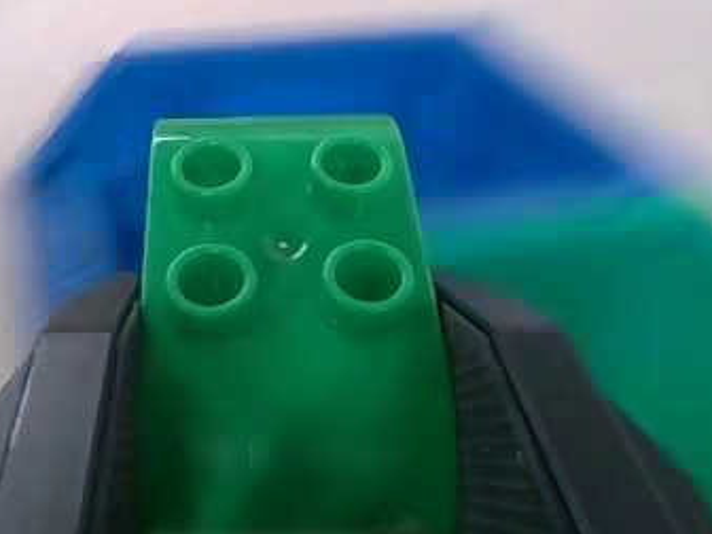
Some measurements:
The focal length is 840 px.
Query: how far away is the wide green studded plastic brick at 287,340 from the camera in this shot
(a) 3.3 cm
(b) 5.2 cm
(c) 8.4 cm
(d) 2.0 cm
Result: c
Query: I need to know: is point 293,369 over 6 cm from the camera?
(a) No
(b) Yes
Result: b
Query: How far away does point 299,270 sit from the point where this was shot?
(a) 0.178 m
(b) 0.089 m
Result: b
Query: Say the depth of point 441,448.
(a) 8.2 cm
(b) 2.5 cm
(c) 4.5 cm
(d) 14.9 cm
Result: a
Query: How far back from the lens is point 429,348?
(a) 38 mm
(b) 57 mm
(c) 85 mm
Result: c
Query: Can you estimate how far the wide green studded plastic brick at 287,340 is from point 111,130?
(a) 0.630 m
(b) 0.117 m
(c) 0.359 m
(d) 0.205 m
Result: d
